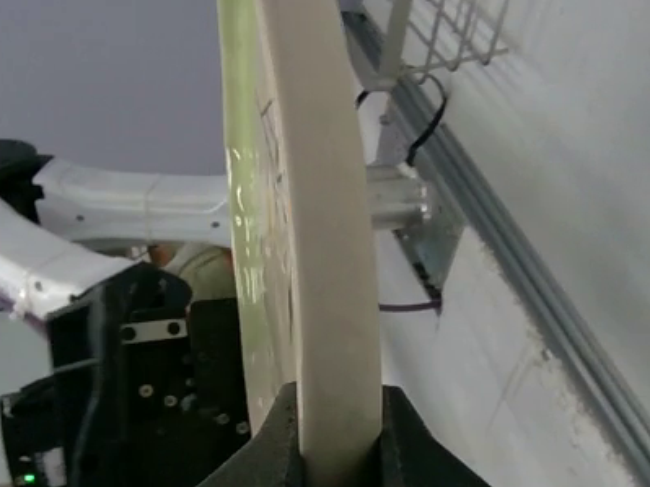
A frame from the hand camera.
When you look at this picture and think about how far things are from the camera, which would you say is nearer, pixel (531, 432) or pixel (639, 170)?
Pixel (639, 170) is closest.
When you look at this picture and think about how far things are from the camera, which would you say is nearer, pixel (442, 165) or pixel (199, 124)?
Pixel (442, 165) is closest.
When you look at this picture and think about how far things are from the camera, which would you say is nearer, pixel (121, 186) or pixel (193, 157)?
Pixel (121, 186) is closest.
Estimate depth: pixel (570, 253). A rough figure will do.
Approximately 42 cm.
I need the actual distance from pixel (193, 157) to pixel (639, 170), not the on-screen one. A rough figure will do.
Roughly 65 cm in a straight line.
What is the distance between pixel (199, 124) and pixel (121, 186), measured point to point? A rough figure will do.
It comes to 33 cm.
